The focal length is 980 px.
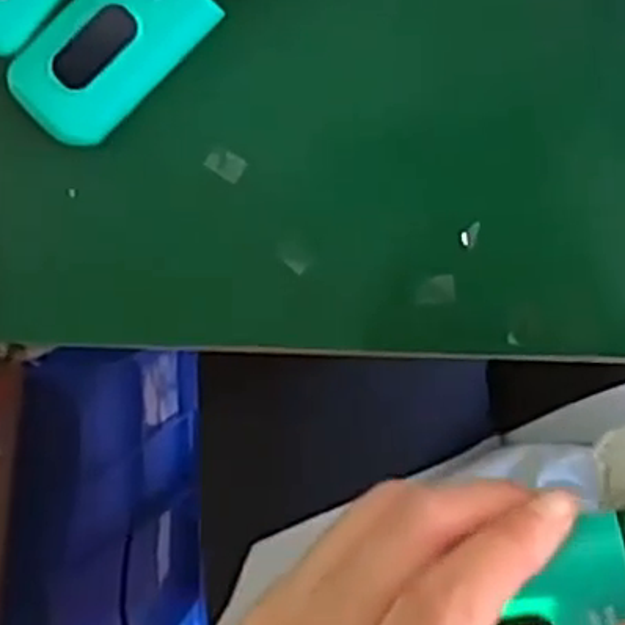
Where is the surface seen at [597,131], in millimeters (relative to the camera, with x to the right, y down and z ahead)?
(96, -61, 317)

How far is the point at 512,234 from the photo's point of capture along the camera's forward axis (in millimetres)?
336

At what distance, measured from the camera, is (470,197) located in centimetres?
33.6

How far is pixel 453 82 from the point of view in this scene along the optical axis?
1.075ft

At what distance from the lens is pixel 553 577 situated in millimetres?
233

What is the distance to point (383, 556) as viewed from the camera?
233 millimetres

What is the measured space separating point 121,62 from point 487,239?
13.6 cm

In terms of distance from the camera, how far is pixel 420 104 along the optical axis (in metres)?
0.332

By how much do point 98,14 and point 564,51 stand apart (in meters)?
0.152

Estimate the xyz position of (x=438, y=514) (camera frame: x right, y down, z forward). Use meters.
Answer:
(0.030, 0.045, 0.233)

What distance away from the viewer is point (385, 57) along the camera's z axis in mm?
329

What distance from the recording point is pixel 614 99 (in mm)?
312

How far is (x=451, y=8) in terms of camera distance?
0.319m

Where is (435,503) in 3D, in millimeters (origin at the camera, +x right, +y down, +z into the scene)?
(29, 43, 236)
